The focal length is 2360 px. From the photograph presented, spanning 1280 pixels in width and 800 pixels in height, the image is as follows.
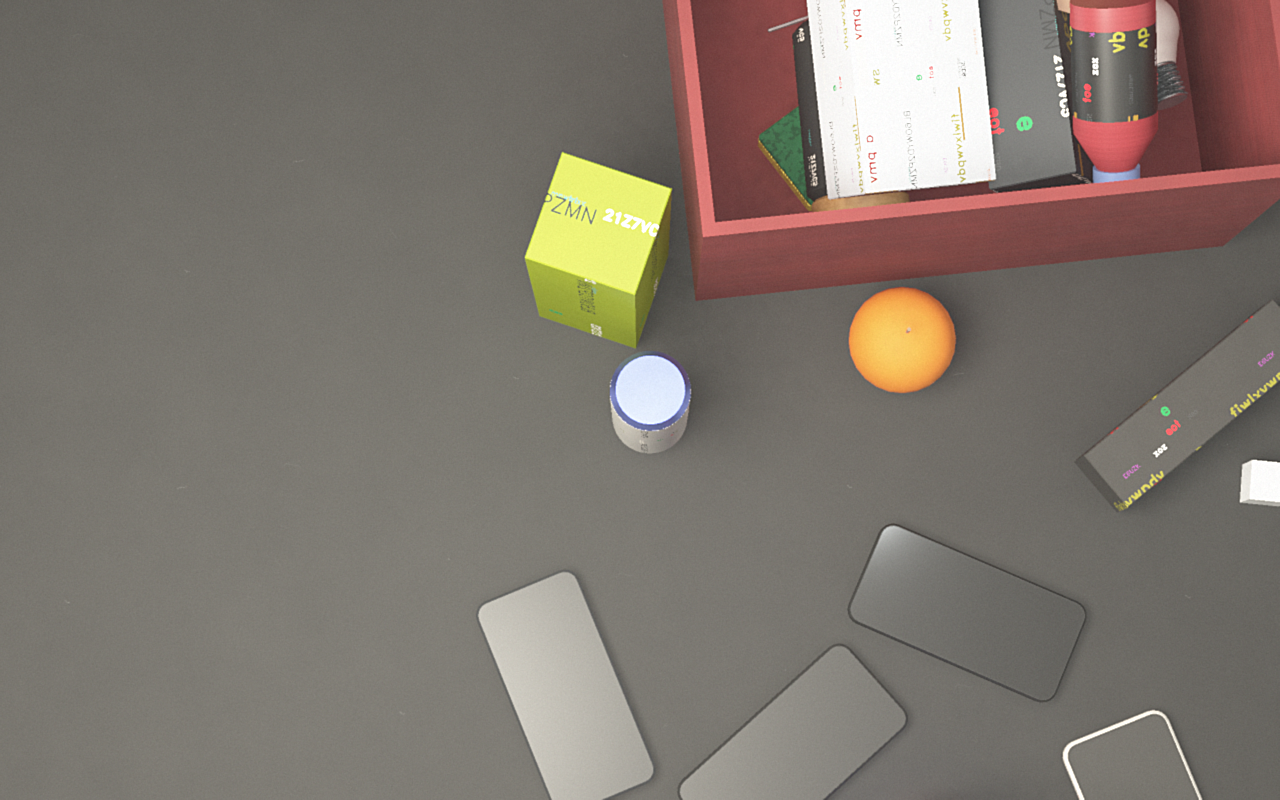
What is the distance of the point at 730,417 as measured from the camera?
1.670 metres

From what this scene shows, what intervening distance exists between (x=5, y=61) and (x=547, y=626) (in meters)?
0.569

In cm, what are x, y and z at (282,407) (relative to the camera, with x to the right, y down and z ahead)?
(-25.4, 0.5, 167.1)

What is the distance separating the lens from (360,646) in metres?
1.648

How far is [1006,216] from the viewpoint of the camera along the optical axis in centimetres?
150.0

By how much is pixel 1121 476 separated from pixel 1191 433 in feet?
0.189

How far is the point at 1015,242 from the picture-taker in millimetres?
1590

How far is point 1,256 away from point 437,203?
1.031 feet

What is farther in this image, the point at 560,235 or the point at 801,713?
the point at 801,713

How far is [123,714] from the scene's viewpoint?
64.62 inches

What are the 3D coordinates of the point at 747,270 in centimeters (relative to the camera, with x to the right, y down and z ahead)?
(7.2, -8.7, 158.8)

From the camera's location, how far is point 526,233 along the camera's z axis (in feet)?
5.540

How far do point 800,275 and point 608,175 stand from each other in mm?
205

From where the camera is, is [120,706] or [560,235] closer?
[560,235]

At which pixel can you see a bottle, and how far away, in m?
(1114, 83), 1.489 m

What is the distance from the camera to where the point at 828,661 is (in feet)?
5.372

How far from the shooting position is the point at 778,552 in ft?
5.434
